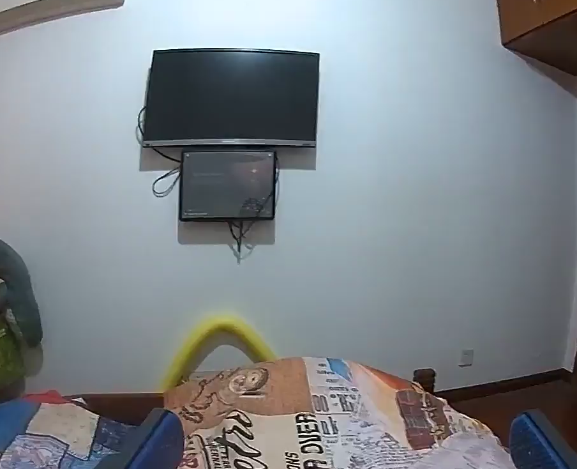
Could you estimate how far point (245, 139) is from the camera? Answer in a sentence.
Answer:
Along the camera's viewing axis, point (245, 139) is 1.60 m out.
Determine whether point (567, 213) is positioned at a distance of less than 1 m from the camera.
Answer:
No.
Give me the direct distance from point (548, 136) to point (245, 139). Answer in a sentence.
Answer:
Going straight from point (548, 136) to point (245, 139) covers 1.73 m.
